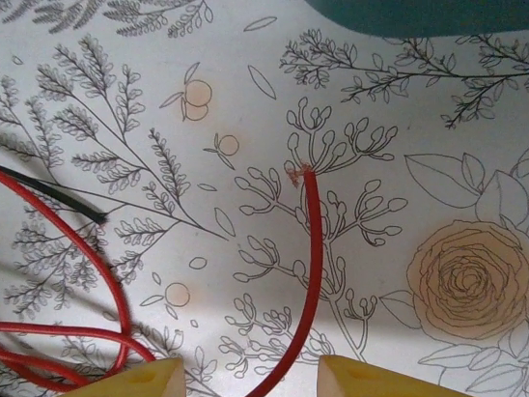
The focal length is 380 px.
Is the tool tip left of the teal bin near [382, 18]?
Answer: Yes.
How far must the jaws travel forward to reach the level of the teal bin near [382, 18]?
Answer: 0.063 m.
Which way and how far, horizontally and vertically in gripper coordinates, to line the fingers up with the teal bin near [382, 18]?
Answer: Right 0.041 m / up 0.082 m.
